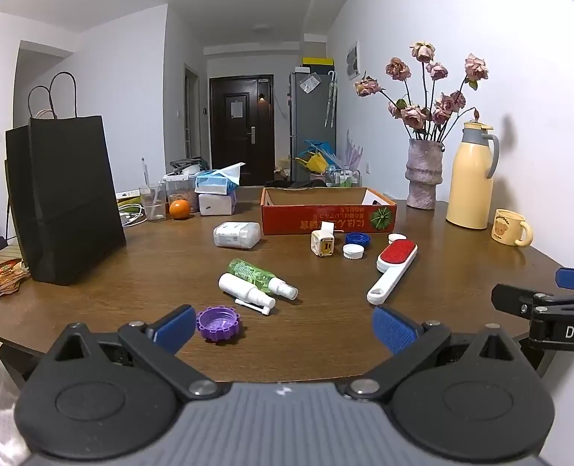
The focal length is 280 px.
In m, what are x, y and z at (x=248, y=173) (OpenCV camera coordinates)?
(-0.720, -1.112, 5.088)

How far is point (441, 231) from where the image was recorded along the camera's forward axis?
0.670m

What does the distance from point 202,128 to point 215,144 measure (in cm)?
50.3

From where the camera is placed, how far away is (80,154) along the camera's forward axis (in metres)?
0.458

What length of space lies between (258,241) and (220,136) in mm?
4694

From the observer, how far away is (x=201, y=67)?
4009 mm

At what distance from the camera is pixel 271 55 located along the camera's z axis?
4.283 m

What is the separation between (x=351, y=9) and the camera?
2.061 meters

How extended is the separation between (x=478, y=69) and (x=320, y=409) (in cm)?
88.3

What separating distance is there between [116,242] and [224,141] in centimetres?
461.5

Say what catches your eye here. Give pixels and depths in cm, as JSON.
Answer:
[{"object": "white spray bottle", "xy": [245, 291], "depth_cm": 37.9}, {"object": "open red cardboard box", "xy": [329, 210], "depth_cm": 63.3}, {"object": "purple cap", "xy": [219, 322], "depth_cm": 33.3}, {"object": "white tub", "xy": [236, 234], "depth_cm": 55.7}, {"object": "black paper bag", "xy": [64, 199], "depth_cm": 41.3}, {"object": "yellow mug", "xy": [511, 227], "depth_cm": 55.2}]

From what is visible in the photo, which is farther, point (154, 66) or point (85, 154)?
point (154, 66)

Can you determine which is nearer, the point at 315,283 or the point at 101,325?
the point at 101,325

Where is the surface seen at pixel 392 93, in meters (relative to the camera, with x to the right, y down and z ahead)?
(0.699, -0.935, 1.582)

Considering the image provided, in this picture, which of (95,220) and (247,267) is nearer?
(247,267)

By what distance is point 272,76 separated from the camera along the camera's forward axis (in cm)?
444.8

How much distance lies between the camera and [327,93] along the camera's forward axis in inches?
121.44

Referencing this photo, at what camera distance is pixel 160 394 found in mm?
51
